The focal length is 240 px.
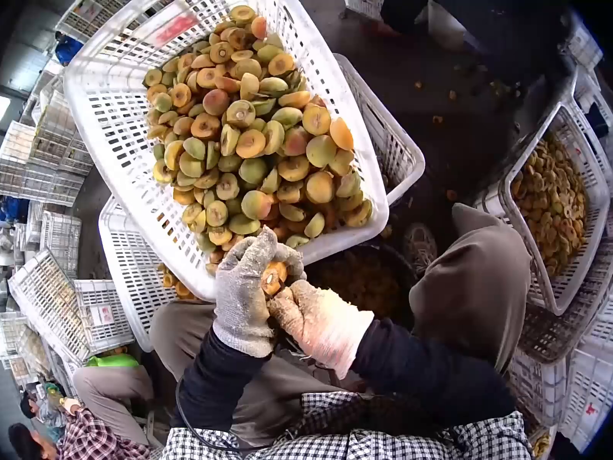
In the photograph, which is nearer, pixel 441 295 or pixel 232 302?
pixel 232 302

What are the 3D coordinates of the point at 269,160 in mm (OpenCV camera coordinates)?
(-62, -118, 386)

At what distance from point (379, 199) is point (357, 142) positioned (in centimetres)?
9.2

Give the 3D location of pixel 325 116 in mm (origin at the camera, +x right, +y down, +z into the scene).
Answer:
(30, -173, 329)

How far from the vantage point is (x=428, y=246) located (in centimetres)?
58.1

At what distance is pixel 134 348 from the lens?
98.4cm

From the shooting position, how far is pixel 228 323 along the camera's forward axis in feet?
0.663

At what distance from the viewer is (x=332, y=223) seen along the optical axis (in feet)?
1.309

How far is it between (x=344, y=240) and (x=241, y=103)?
267 millimetres

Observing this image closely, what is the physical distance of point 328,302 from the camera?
215 mm

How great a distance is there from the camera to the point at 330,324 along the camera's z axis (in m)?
0.202

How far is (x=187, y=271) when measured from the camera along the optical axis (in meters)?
0.375

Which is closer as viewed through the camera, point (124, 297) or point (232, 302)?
point (232, 302)

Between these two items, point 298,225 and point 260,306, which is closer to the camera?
point 260,306

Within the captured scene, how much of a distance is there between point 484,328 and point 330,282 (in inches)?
17.29

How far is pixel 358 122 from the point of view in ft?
0.907

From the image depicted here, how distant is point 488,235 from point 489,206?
0.315 metres

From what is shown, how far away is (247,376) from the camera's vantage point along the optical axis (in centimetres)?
22.9

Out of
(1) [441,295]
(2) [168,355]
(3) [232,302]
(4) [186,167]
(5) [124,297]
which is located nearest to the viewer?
(3) [232,302]

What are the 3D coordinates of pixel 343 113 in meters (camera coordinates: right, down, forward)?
(0.051, -0.153, 0.282)

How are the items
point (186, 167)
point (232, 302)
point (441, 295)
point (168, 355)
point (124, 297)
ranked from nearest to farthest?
point (232, 302) → point (441, 295) → point (168, 355) → point (186, 167) → point (124, 297)

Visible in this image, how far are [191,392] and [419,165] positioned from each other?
494 millimetres

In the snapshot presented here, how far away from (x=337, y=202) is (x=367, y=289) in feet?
0.870
